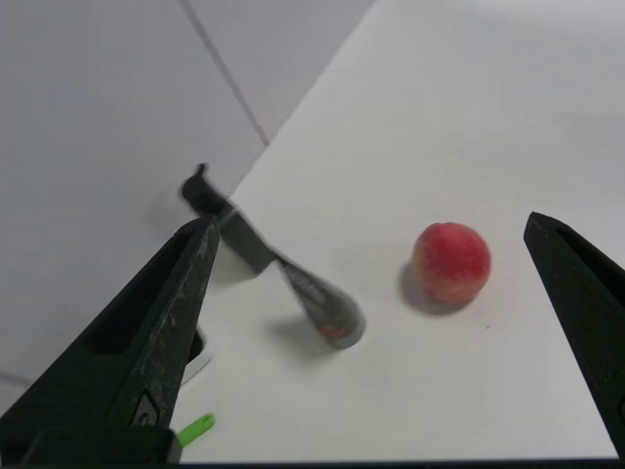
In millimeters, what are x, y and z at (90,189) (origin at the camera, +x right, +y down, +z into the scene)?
(-235, -48, 459)

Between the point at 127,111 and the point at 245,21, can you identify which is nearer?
the point at 127,111

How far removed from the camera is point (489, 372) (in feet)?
1.210

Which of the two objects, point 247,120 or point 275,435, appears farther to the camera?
point 247,120

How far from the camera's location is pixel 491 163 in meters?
0.485

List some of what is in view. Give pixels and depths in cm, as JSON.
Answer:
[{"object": "peach", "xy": [450, 261], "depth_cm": 36.9}]

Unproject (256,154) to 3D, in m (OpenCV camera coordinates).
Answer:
(-0.082, -0.121, 0.634)

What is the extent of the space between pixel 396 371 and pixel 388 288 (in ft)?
0.290

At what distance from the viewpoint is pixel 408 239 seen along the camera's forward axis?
471mm

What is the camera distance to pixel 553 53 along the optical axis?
54.2 cm

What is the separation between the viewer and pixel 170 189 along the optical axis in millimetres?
538

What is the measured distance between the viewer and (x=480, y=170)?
48.5 centimetres

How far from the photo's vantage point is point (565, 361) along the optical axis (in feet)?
1.153

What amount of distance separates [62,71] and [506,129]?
1.594 ft

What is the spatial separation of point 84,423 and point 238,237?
404 mm

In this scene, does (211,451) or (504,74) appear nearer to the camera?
(211,451)

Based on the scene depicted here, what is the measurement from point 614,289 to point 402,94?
56.3cm

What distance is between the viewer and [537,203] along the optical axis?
1.435ft
